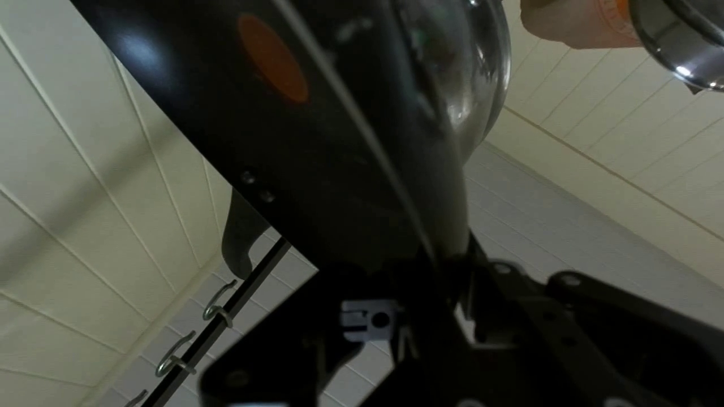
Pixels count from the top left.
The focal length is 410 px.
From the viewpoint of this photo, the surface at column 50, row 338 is 648 mm away.
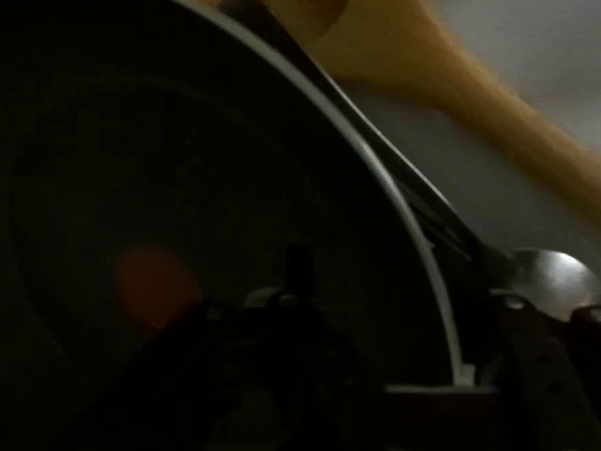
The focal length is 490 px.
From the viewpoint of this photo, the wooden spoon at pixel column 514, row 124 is 166 mm away.
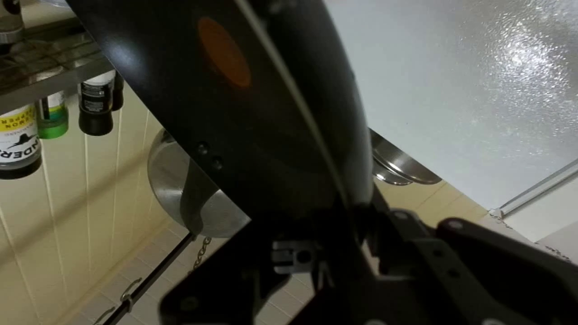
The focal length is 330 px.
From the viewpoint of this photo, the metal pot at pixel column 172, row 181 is 533 mm away.
